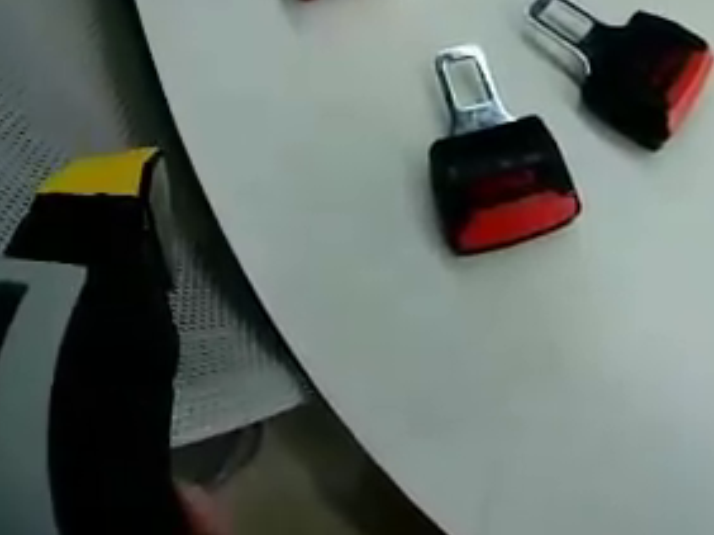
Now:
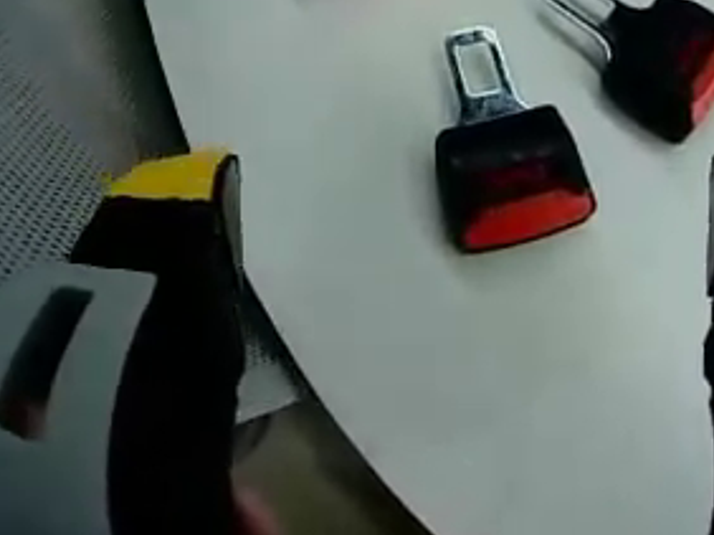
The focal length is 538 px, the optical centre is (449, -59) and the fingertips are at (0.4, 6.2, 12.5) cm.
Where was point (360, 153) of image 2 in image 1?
[356, 164]
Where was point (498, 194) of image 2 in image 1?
[489, 198]
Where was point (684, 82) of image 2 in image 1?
[659, 93]
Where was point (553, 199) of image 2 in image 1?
[540, 201]
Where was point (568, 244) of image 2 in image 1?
[556, 245]
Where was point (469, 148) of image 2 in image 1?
[461, 157]
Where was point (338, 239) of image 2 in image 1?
[336, 245]
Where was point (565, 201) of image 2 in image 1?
[552, 203]
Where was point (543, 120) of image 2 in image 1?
[529, 130]
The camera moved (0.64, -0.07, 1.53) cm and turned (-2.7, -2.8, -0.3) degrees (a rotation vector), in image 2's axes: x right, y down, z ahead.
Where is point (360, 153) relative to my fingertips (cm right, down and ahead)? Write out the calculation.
Match in image 1: (356, 164)
Lens distortion: significant, but it mostly cancels in the depth
Without the rotation = (356, 164) rotated by (2.7, 2.8, 0.3) degrees = (383, 133)
Shift in x = 383 - 360 = 23 px
Pixels from centre = 383 - 449 = -66 px
Depth = (focal length * move right - pixels from centre * move ahead) / shift = (538 * 0.64 - (-66) * 1.53) / 23 = (344.32 - (-100.98)) / 23 = 445.3 / 23 = 19.4 cm
Right of the camera ≈ -3.4 cm
Down from the camera ≈ 8.1 cm
Offset = (right, down, depth) - fingertips = (-3.4, 8.1, 19.4) - (0.4, 6.2, 12.5) = (-3.8, 1.9, 6.9) cm
Between the fingers? no
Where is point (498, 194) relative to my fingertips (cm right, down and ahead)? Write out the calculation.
Match in image 1: (489, 198)
Lens distortion: too large to triangulate
Depth ≈ 17.1 cm
Right of the camera ≈ 1.7 cm
Down from the camera ≈ 8.8 cm
Offset = (right, down, depth) - fingertips = (1.7, 8.8, 17.1) - (0.4, 6.2, 12.5) = (1.3, 2.6, 4.6) cm
Between the fingers? no
